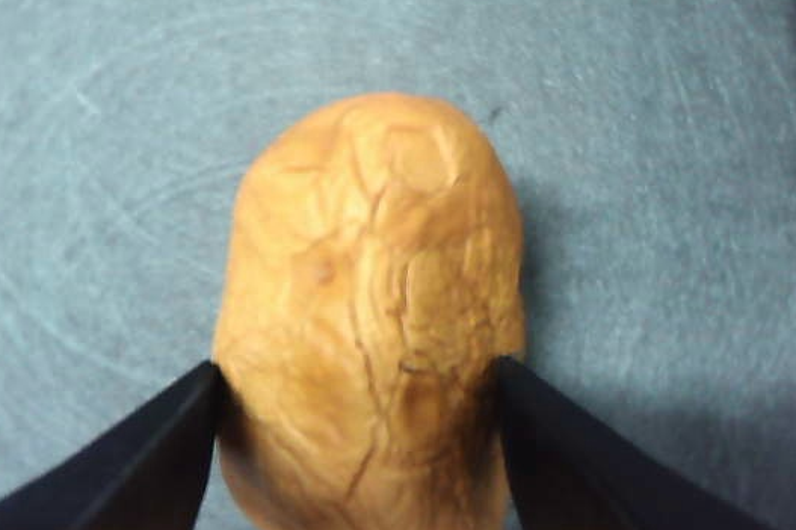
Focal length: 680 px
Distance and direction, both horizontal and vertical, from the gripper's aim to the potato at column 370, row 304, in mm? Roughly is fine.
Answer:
Move 1 millimeter to the right and 23 millimeters up.
